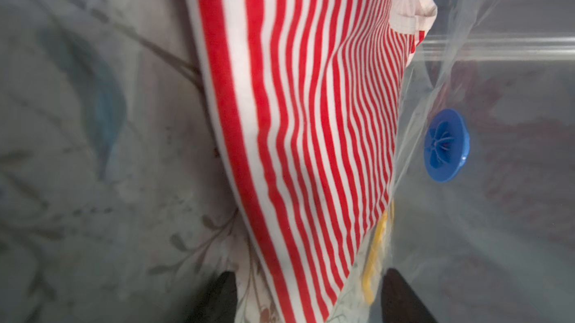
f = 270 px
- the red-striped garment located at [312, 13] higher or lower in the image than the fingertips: higher
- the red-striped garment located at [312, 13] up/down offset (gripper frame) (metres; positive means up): 0.08
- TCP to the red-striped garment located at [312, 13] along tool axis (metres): 0.04
